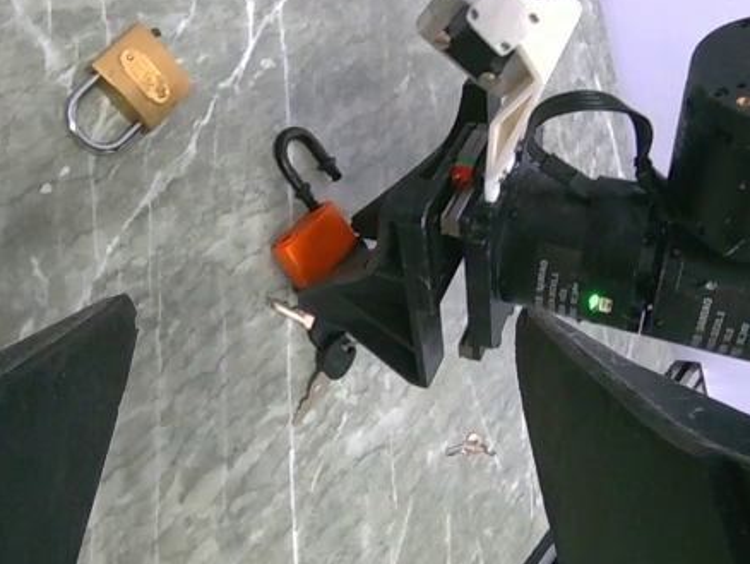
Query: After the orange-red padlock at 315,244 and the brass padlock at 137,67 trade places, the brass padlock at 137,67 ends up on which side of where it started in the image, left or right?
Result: right
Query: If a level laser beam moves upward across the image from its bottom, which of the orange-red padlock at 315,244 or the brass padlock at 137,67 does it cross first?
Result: the orange-red padlock
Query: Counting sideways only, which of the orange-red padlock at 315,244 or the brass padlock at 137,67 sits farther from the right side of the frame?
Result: the brass padlock
